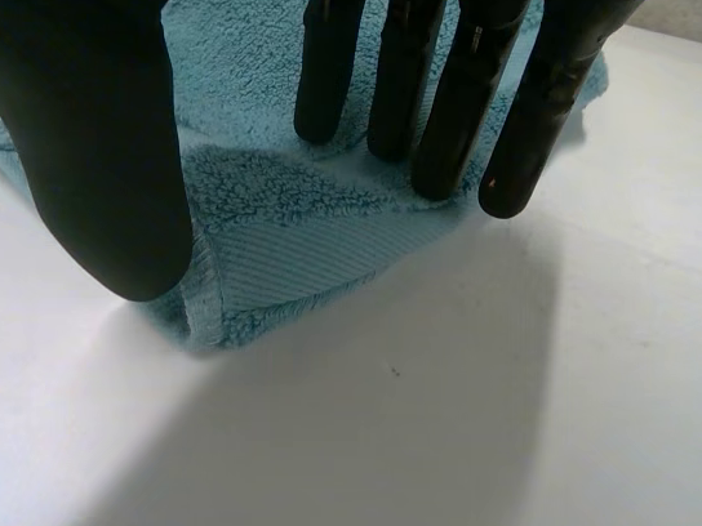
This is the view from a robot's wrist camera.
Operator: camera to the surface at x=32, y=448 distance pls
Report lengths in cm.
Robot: 16.0
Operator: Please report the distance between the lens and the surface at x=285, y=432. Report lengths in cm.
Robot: 16.8
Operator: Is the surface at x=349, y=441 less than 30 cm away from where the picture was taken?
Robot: Yes.
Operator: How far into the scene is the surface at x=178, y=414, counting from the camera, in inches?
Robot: 6.7
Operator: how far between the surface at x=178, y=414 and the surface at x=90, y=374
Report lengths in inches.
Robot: 1.4
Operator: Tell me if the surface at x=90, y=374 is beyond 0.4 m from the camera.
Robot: No.
